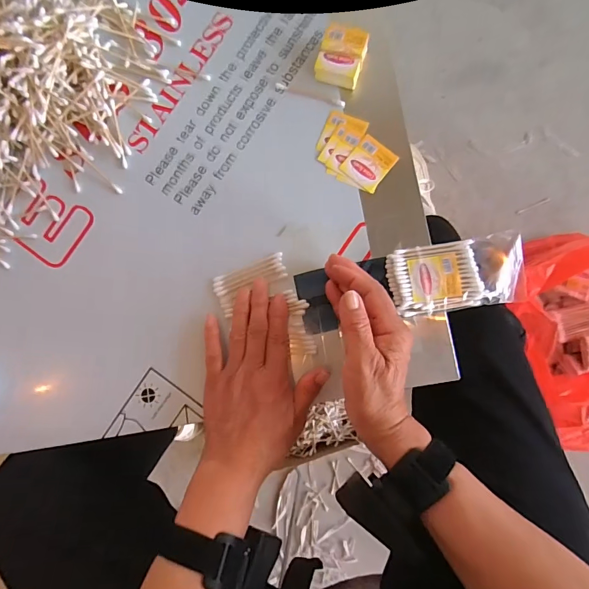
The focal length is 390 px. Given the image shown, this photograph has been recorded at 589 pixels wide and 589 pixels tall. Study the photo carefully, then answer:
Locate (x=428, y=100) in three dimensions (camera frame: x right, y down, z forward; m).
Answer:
(0.303, -0.436, 0.877)

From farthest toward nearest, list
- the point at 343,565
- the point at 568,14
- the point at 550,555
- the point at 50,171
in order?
the point at 568,14 > the point at 343,565 > the point at 50,171 > the point at 550,555

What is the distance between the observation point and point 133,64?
0.402 meters

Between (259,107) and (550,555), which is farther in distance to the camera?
(259,107)

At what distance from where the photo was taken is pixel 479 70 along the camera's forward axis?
2.876 ft

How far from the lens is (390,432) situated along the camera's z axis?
292 mm

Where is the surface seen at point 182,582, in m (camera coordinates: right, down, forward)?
(-0.076, 0.197, 0.266)

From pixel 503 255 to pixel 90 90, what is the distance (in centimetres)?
42.5

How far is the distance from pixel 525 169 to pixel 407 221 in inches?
24.96

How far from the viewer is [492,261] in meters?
0.355

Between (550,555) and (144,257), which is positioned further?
(144,257)

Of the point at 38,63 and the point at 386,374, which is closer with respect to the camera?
the point at 386,374

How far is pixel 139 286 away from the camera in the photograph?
39.3cm

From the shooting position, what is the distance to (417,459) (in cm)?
28.3

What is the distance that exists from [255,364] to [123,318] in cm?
14.8

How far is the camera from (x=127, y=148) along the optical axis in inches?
15.65

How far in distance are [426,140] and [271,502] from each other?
0.842 meters

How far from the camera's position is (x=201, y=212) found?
390 mm

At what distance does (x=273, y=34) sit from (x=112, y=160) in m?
0.210

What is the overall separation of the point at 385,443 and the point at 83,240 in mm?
346

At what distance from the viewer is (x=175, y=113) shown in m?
0.400

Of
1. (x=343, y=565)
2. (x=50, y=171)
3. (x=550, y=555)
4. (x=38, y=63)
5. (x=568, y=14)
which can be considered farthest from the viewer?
(x=568, y=14)

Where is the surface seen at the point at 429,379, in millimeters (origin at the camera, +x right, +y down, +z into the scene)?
(124, 78, 358)
